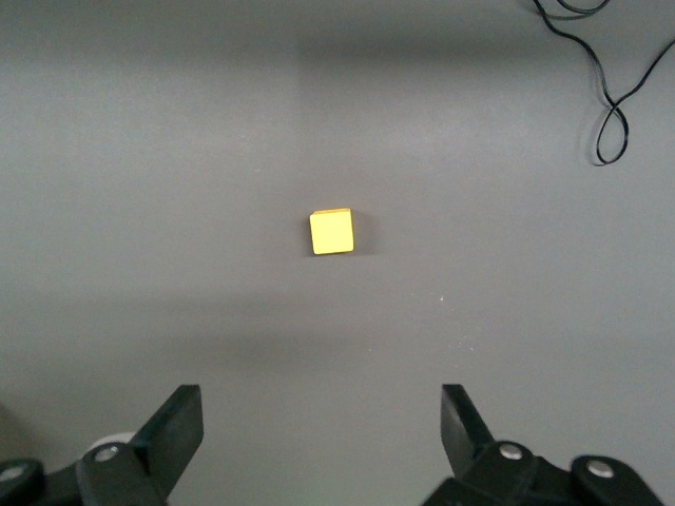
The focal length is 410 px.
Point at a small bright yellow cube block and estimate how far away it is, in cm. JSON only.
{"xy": [329, 224], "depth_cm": 51.1}
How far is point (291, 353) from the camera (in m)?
0.598
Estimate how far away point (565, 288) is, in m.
0.567
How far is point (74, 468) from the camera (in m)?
0.109
